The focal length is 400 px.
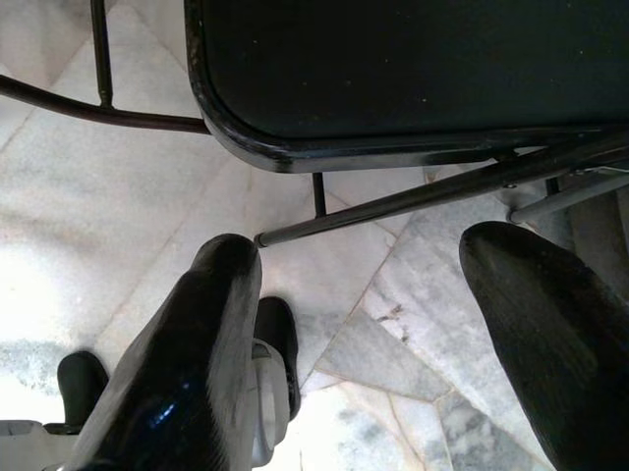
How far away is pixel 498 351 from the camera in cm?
8.9

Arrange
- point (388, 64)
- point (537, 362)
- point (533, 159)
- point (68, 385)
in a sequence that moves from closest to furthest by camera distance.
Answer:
1. point (537, 362)
2. point (388, 64)
3. point (533, 159)
4. point (68, 385)

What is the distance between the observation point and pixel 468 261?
0.10m

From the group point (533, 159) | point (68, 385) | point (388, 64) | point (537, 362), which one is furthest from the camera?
point (68, 385)

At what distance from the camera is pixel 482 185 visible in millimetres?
316

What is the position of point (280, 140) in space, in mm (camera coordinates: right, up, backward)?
(-20, 53, -231)

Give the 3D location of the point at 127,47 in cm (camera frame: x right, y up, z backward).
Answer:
(-31.5, 31.0, -65.9)

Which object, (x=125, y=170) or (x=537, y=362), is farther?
(x=125, y=170)

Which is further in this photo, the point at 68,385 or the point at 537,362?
the point at 68,385

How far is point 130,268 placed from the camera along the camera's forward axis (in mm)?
635

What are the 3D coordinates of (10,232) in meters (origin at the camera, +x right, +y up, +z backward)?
(-0.491, 0.000, -0.634)

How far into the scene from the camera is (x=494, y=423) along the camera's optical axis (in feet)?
2.10

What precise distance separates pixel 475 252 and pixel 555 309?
0.094 feet

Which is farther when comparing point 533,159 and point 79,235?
point 79,235

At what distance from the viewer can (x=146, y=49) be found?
660mm

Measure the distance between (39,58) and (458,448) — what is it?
94.0 centimetres

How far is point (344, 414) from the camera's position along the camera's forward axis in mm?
633

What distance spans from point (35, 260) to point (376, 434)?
24.19 inches

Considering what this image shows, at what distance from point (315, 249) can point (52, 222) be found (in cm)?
42.9

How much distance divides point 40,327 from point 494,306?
2.393ft

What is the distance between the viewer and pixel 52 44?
65.7 cm

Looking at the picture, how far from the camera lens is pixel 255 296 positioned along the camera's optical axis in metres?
0.10

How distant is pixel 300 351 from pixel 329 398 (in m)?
0.09
